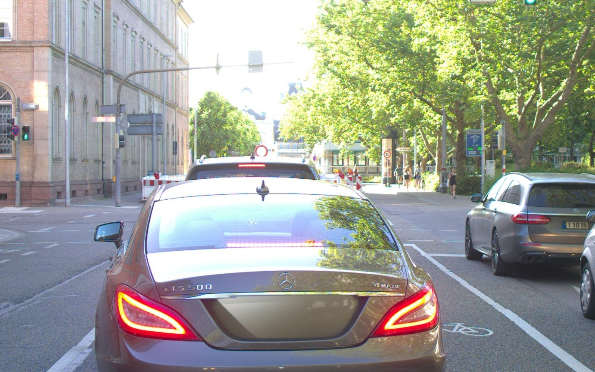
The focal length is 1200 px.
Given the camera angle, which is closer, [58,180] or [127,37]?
[58,180]

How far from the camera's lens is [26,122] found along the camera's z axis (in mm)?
43383

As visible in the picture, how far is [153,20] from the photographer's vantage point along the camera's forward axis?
225 feet

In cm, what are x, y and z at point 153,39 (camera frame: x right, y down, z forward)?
(-821, -832, 6856)

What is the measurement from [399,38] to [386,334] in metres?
60.7

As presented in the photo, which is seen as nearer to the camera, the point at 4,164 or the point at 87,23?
the point at 4,164

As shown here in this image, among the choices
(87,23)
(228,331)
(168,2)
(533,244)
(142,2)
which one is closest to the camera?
(228,331)

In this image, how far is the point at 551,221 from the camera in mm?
16020

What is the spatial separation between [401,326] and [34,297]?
919 centimetres

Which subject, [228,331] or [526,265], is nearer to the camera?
[228,331]

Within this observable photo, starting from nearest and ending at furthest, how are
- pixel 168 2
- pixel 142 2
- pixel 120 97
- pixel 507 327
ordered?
pixel 507 327 < pixel 120 97 < pixel 142 2 < pixel 168 2

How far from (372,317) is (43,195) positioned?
3971 centimetres

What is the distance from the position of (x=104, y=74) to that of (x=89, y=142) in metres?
4.66

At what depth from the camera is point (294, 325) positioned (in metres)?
5.71

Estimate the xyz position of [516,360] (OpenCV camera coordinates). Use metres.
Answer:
(1.72, 1.37, 9.46)

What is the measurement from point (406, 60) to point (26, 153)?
27604mm

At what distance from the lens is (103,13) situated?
5400 cm

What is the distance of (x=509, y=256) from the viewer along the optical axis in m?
16.7

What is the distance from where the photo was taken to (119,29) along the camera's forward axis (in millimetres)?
56723

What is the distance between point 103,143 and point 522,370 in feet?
151

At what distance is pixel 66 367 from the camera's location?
9.33m

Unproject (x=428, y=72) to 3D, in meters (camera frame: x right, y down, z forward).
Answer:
(7.16, -6.16, 65.53)

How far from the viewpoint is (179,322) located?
18.8 ft
